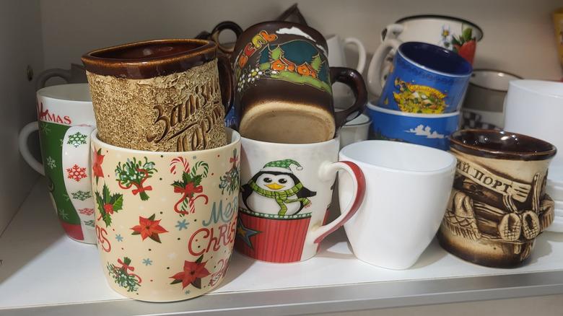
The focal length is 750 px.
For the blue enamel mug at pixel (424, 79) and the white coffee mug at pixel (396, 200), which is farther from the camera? blue enamel mug
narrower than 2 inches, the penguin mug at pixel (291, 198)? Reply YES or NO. NO
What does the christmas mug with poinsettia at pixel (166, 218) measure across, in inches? 3.8
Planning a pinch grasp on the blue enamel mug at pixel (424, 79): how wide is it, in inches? 2.4
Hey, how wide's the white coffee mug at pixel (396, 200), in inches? 3.7
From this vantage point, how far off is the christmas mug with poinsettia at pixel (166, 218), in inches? 19.6
